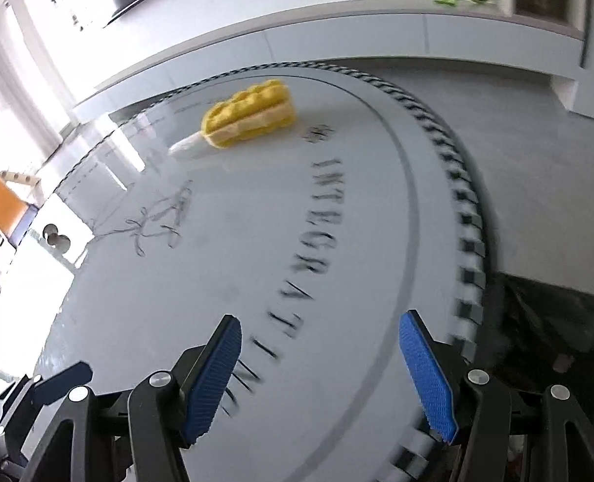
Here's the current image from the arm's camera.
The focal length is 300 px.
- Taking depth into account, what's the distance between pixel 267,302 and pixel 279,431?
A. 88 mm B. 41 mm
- A.
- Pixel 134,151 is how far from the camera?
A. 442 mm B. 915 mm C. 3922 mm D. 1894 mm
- A.
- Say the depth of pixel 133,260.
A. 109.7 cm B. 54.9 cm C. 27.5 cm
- C.
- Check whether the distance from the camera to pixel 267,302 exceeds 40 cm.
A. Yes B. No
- B.
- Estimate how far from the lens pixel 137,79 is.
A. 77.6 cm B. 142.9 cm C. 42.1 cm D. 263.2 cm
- B.
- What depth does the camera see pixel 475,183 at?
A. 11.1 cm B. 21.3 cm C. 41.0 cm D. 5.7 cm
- B.
